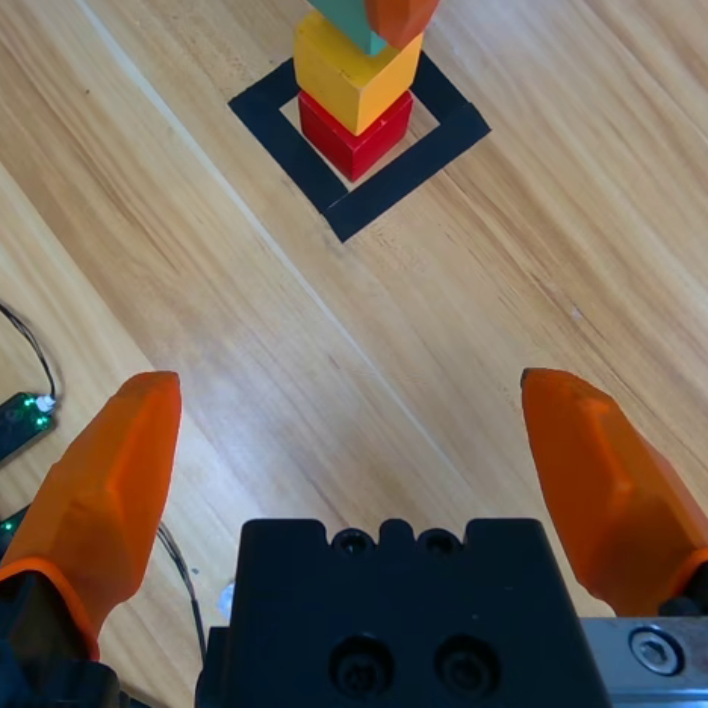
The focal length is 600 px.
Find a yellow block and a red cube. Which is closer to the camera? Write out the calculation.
Yellow block: pixel (356, 86), depth ≈ 24.2 cm
Red cube: pixel (353, 155), depth ≈ 29.1 cm
Compare the depths: 24.2 < 29.1
Answer: yellow block
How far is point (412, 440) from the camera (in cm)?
30.6
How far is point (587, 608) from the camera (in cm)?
28.5
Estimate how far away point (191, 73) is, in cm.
32.7
